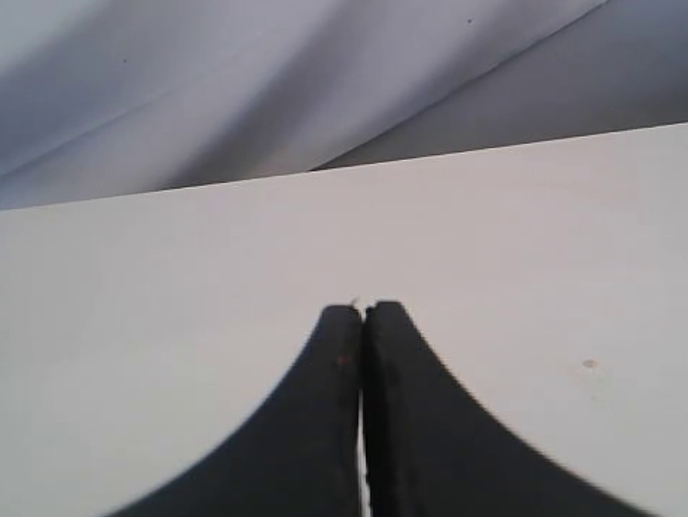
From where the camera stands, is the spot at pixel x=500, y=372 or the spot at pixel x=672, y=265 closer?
spot at pixel x=500, y=372
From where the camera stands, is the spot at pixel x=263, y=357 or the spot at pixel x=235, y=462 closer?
spot at pixel x=235, y=462
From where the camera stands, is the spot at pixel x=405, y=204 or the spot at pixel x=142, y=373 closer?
spot at pixel x=142, y=373
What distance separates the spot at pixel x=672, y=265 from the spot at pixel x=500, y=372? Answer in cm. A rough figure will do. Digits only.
15
